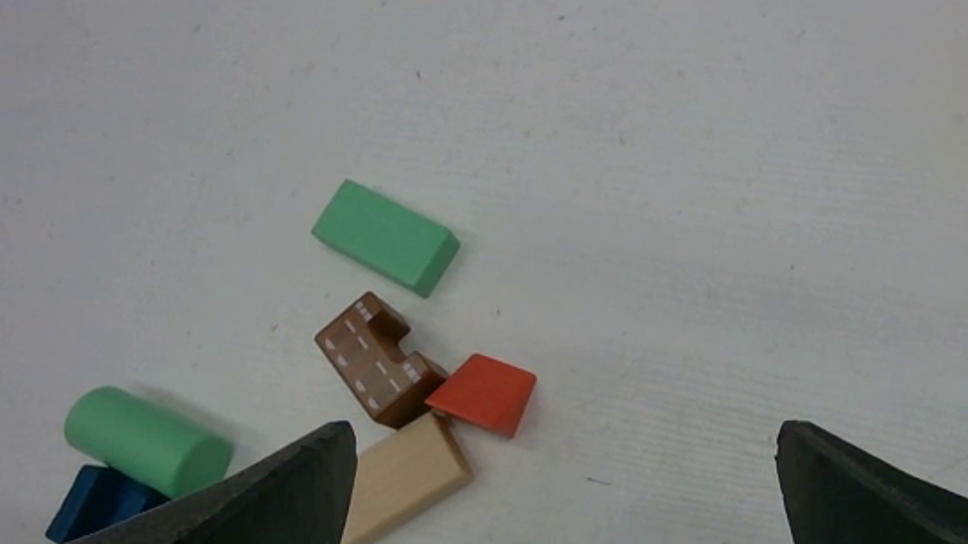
Since the blue block located at (102, 498) won't move, the green bar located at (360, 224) must go to the left in the image to meet it.
The photo shows the green bar, relative to the green cylinder, on the right.
In this picture, the blue block located at (102, 498) is positioned, with respect to the red block located at (487, 391), to the left.
The way the green bar must go, vertically in the frame, to land at the blue block located at (102, 498) is down.
Considering only the image's vertical axis, the way the red block located at (487, 391) lies from the blue block located at (102, 498) is up.
